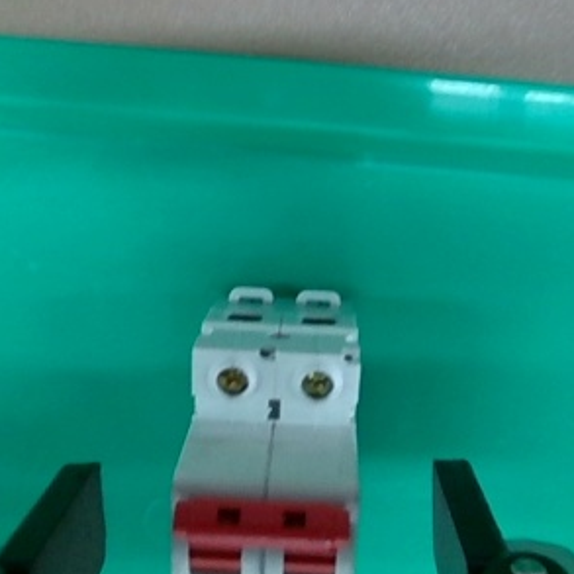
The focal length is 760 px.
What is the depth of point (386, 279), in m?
0.197
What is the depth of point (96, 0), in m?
0.183
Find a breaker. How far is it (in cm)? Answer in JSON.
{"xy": [269, 494], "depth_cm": 13.6}
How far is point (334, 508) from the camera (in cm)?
13.6
